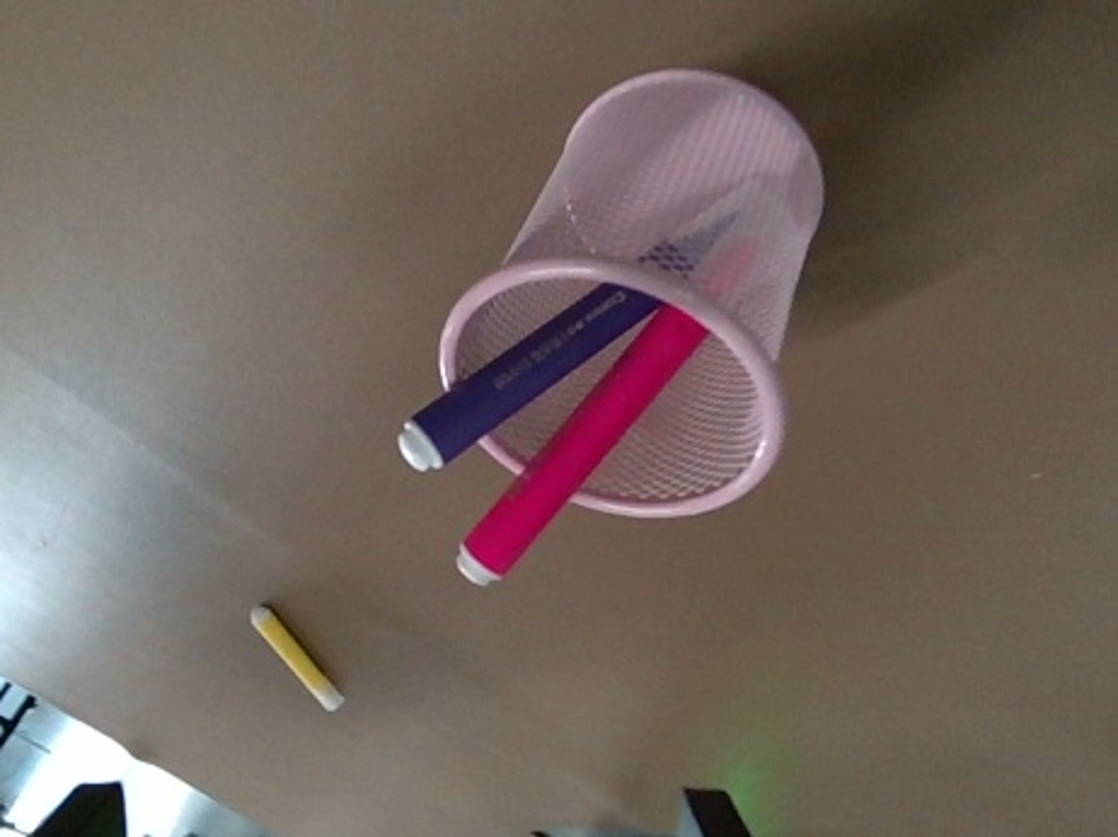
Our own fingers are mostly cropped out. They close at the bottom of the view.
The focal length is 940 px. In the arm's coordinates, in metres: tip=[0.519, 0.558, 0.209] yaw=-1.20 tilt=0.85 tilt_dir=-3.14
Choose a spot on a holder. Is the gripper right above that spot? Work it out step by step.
Holder: pixel (715, 177)
Going straight down, the gripper lands at: (630, 308)
Error right in the picture ≈ 0.011 m
Error up in the picture ≈ 0.019 m
Picture right, in the arm's axes = (cos(yaw), sin(yaw)) = (cos(-1.20), sin(-1.20)) = (0.362, -0.932)
Picture up, in the arm's axes = (-sin(yaw), cos(yaw)) = (0.932, 0.362)
Move = error right × picture right + error up × picture up = 0.011 × (0.362, -0.932) + 0.019 × (0.932, 0.362) = (0.022, -0.003) m
New position = tip + move = (0.519, 0.558) + (0.022, -0.003) = (0.541, 0.555) m
Length of the move = √(0.022² + (-0.003)²) = 0.022 m
Lined up (within 0.02 m)? 0.022 ≥ 0.02, so no
